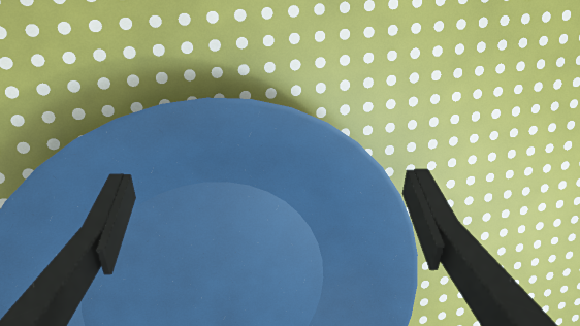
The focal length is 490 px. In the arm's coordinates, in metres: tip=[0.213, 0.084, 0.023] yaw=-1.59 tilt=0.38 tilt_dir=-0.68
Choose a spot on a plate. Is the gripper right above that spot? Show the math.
Plate: pixel (214, 242)
Where the gripper would land: (225, 113)
Offset right in the image: about -0.007 m
Offset up in the image: about -0.080 m
Image right, in the arm's axes = (cos(yaw), sin(yaw)) = (cos(-1.59), sin(-1.59)) = (-0.019, -1.000)
Image up, in the arm's axes = (-sin(yaw), cos(yaw)) = (1.000, -0.019)
Move = offset right * image right + offset up * image up = -0.007 * (-0.019, -1.000) + (-0.080) * (1.000, -0.019) = (-0.080, 0.009) m
Target = tip + move = (0.213, 0.084) + (-0.080, 0.009) = (0.133, 0.093) m
Length of the move = sqrt((-0.080)^2 + 0.009^2) = 0.081 m
Lined up (within 0.02 m)? 0.081 >= 0.02, so no
